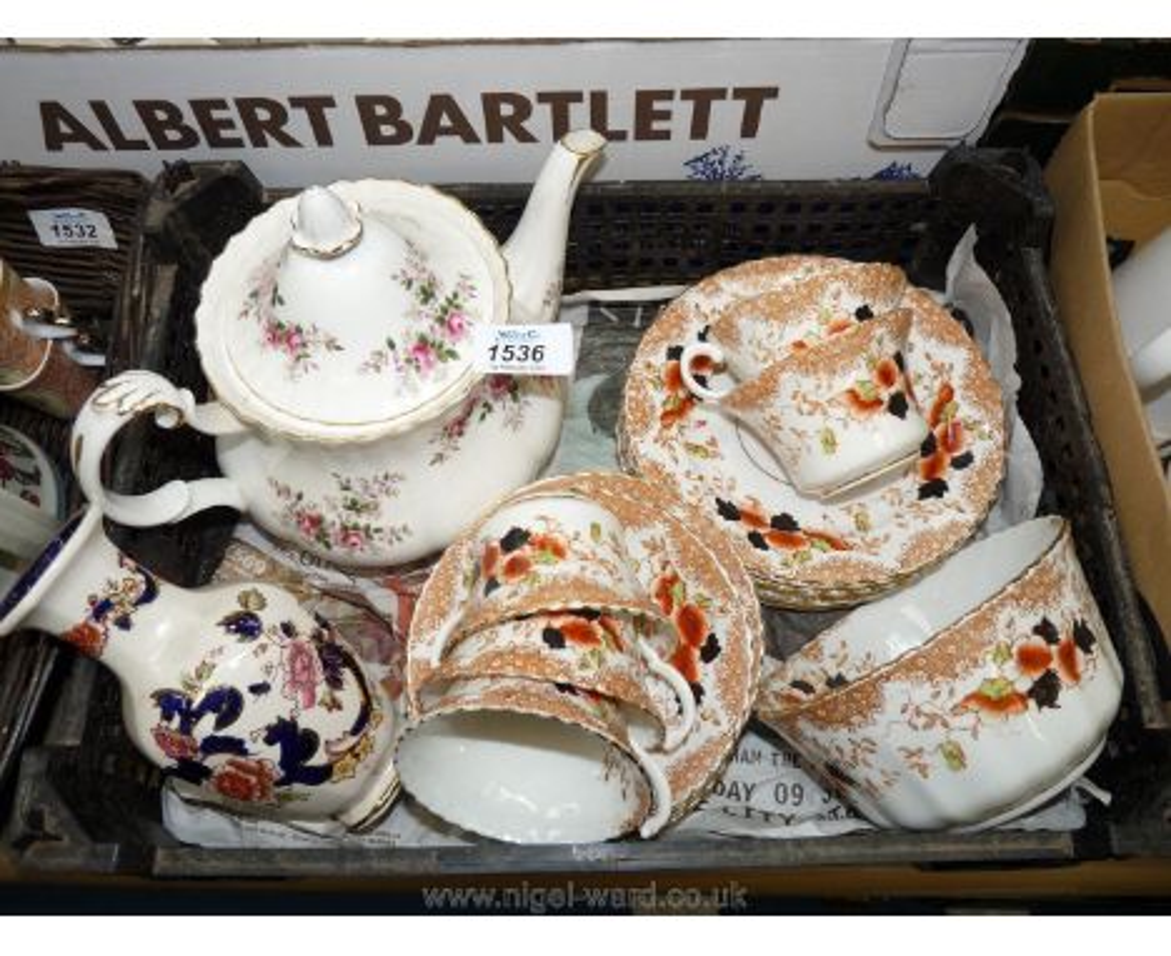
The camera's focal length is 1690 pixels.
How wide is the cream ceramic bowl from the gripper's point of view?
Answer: 127 mm
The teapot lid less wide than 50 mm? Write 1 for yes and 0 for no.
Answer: 0
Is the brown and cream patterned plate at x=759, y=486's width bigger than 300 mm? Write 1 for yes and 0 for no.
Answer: 0
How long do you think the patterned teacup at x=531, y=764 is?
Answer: 111 mm
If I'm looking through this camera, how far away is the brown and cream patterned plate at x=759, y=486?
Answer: 770 mm
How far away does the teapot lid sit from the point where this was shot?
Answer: 626 mm
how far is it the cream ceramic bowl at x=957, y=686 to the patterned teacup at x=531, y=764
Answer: 178 mm
